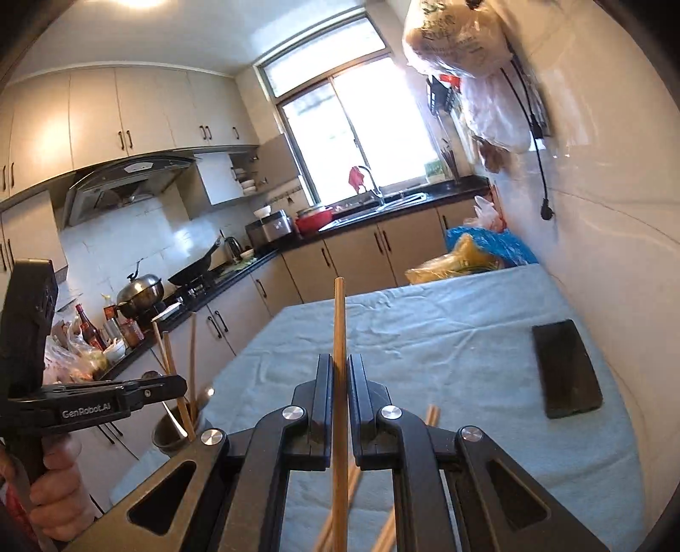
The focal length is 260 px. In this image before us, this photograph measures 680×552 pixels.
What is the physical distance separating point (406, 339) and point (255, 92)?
2.528m

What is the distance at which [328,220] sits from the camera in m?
1.972

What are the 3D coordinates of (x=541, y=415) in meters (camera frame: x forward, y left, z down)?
(0.191, -0.224, 0.133)

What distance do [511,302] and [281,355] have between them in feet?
1.521

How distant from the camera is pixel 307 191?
216.3 centimetres

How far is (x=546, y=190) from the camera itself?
1.463 feet

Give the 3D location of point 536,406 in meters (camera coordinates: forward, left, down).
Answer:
(0.205, -0.224, 0.127)

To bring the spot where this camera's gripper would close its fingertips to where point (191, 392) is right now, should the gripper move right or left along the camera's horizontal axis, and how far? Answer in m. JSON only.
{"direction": "left", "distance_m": 0.171}

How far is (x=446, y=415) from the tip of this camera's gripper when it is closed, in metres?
0.212

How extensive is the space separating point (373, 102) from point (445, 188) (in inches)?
37.27

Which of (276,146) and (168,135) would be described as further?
(276,146)

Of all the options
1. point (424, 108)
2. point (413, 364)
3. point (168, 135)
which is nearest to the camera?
point (413, 364)

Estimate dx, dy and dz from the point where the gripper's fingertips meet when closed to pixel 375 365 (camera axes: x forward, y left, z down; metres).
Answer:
(0.267, -0.064, 0.078)

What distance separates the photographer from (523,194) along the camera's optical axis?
2.167ft

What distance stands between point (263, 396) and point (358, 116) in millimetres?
2133

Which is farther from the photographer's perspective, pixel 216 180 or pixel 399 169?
pixel 399 169

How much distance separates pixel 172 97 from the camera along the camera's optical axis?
117.8 centimetres

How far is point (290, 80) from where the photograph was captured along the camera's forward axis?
5.886ft

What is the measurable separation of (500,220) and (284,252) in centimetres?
138.9

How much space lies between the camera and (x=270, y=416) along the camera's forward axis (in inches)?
2.97

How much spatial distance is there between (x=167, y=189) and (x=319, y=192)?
1310 mm

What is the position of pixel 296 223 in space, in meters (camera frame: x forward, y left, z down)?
(1.977, 0.299, -0.544)

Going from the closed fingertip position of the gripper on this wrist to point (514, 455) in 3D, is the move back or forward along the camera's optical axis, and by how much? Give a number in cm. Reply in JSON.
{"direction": "forward", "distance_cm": 4.2}

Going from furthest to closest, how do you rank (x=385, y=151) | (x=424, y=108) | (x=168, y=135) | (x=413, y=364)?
(x=385, y=151)
(x=424, y=108)
(x=168, y=135)
(x=413, y=364)

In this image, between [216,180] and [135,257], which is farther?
[216,180]

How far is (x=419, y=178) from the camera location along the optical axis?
6.002 feet

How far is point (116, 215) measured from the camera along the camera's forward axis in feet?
3.847
